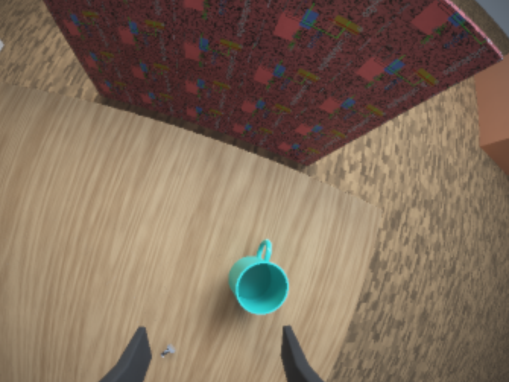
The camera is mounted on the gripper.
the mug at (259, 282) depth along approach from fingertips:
380 mm
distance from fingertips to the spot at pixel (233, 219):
412 mm
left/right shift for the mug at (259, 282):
right: 65 mm
